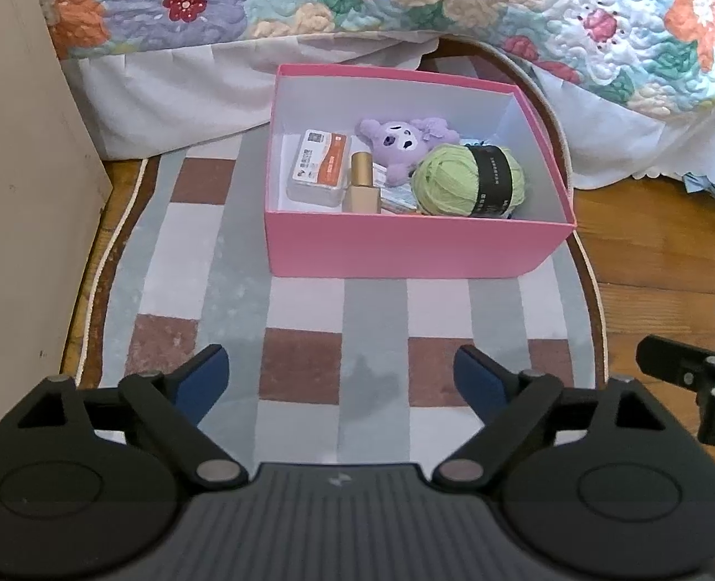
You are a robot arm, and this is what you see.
Roughly how far is the spot at <67, 341> from the spot at <484, 325> in the actual scene? Use a full sentence.
The vector from the spot at <67, 341> to the spot at <484, 325> has a length of 16.3 in.

Tell me which of the spot at <642, 227> and the spot at <39, 281> sits nearer to the lens. Use a full sentence.
Depth-wise, of the spot at <642, 227> and the spot at <39, 281>, the nearer is the spot at <39, 281>.

Checking: how far is the spot at <67, 341> from my camera right now? Use a full sentence.
In camera coordinates, the spot at <67, 341> has a depth of 12.9 in.

Distance from camera to the spot at <349, 181>: does it exceed 13 in? (yes/no)
Yes.

depth of the spot at <222, 164>
Use a full sentence.
Judging by eye, the spot at <222, 164> is 17.3 in from the camera.

